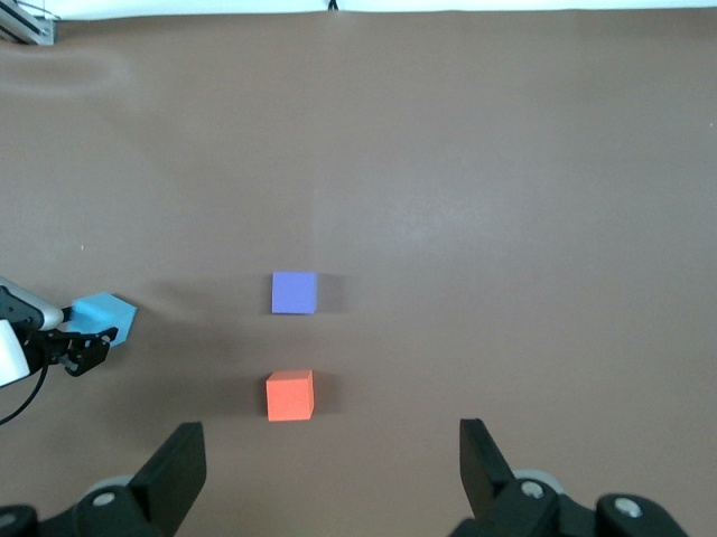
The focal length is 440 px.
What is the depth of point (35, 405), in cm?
70.3
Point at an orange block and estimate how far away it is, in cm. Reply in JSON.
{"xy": [289, 388], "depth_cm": 64.4}
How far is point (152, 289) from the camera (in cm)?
69.8
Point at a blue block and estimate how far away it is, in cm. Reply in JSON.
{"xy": [292, 288], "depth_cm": 63.8}
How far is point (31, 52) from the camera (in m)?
0.688
